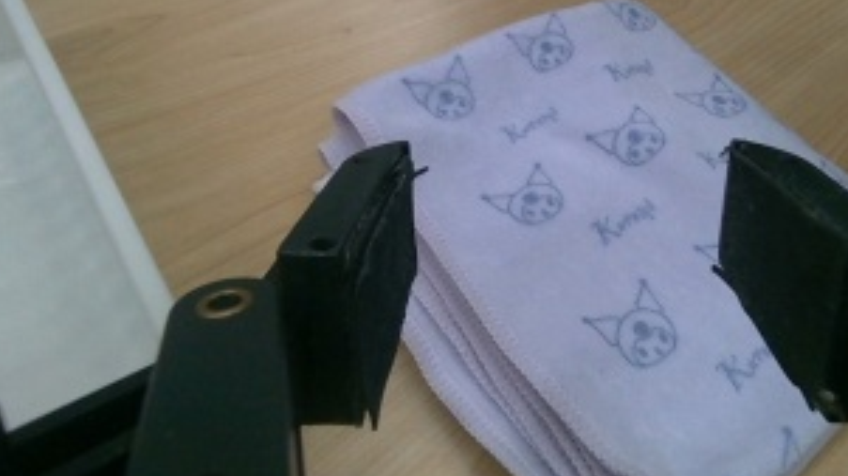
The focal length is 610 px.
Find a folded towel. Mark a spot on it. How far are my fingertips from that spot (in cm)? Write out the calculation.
Where the fingertips would meet: pixel (559, 192), depth: about 11.4 cm
Folded towel: pixel (587, 223), depth: about 21.7 cm
Forward = object depth - fingertip depth = 21.7 - 11.4 = 10.3 cm
Right of the fingertips: about 1.9 cm
Down from the fingertips: about 1.8 cm
Straight-line distance = sqrt(forward^2 + right^2 + down^2) = sqrt(10.3^2 + 1.9^2 + 1.8^2) = 10.6 cm
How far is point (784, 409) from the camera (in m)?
0.185
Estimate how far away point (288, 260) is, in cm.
6.8
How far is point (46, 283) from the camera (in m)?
0.211
